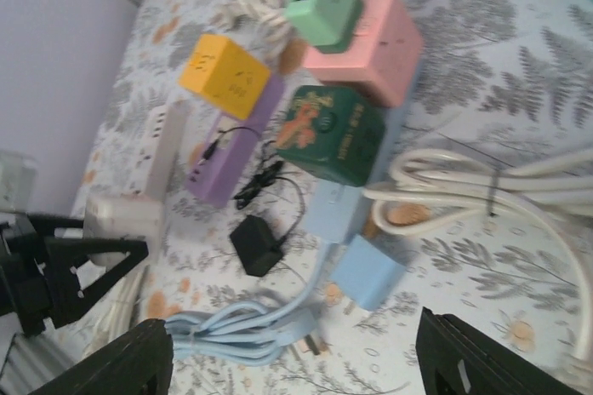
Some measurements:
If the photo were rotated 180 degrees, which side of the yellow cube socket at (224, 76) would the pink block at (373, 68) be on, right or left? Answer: Left
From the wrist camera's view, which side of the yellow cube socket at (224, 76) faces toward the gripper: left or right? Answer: Right
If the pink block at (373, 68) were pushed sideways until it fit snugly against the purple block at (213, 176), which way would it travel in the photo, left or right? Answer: Left
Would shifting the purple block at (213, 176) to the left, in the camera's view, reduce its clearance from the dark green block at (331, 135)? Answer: No
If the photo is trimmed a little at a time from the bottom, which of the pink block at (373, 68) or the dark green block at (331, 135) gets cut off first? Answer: The dark green block
